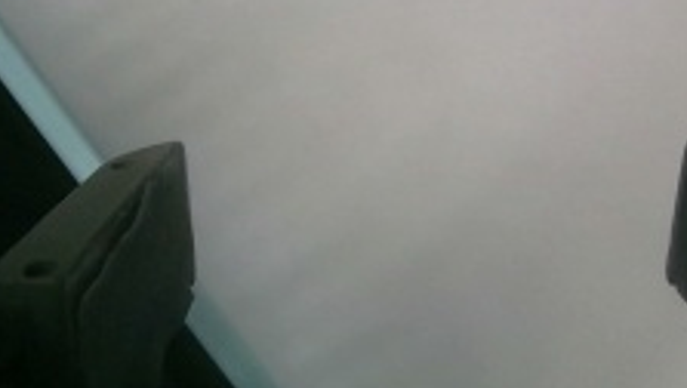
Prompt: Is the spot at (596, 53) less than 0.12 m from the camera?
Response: Nope

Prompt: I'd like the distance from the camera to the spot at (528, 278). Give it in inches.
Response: Estimated at 8.9 in.

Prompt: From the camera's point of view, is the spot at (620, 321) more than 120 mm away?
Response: Yep

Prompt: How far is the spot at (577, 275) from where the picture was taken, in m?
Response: About 0.227 m from the camera.

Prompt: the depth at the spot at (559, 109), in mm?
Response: Around 231 mm.

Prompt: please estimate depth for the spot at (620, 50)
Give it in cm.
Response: It's 23.5 cm away.

